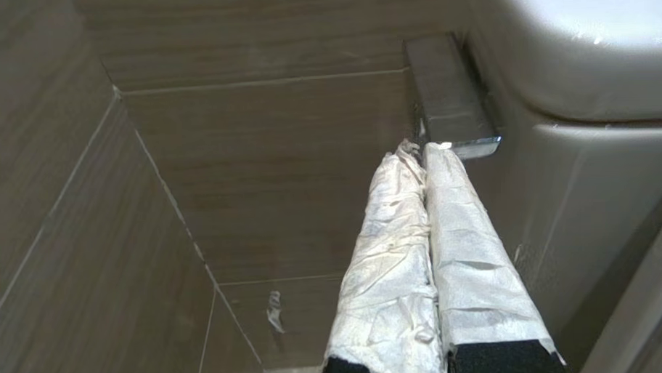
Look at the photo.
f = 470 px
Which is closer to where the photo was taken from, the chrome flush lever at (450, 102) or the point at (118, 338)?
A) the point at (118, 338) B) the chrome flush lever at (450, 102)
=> B
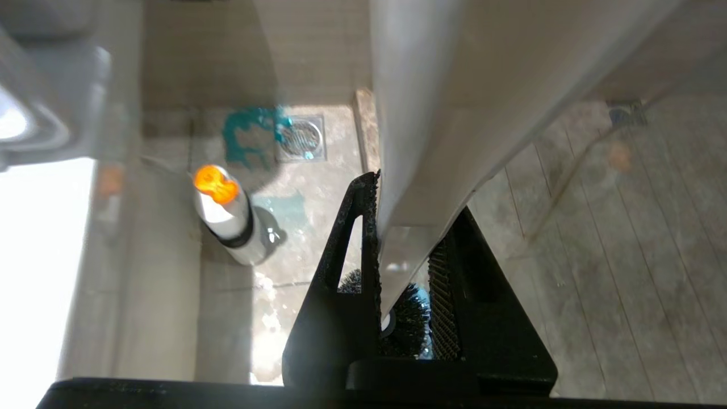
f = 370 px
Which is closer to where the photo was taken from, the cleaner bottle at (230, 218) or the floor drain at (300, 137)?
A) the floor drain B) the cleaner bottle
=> B
